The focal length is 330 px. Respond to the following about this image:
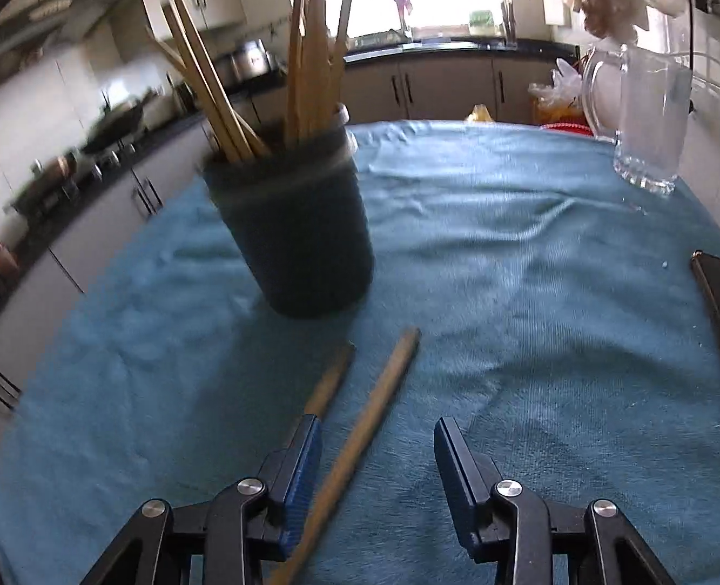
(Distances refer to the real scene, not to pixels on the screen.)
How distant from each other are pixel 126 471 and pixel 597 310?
0.960 feet

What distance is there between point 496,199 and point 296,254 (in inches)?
6.86

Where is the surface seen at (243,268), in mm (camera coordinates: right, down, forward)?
(-92, -21, 250)

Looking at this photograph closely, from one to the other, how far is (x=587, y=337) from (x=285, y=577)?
7.09 inches

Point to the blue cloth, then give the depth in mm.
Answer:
[544,288], 172 mm

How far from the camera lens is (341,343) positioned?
0.577 ft

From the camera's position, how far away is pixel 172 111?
1.467 meters

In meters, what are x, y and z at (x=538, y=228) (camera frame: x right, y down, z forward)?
(0.127, -0.050, 0.212)

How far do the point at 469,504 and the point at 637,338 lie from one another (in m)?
0.143

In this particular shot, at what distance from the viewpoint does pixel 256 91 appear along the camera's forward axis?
1.335 metres

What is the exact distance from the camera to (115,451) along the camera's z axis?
0.152m

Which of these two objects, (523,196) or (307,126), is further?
(523,196)

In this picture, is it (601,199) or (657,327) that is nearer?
(657,327)

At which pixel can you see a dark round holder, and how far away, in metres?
(301, 234), 0.156 metres

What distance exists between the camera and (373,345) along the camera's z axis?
0.170 m

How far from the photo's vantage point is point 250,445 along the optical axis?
142 mm

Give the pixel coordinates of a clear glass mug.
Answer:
[646,121]

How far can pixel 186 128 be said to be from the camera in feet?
3.499

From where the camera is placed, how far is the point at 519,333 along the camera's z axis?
154mm
